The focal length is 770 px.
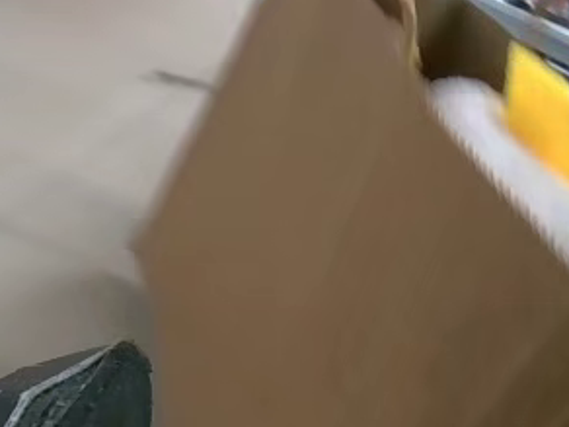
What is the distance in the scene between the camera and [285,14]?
0.223 m

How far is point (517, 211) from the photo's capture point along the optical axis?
127 mm

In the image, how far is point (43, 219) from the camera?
1.126ft

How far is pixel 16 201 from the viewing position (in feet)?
1.146

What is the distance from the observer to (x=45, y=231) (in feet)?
1.103

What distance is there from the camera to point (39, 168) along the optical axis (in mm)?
379
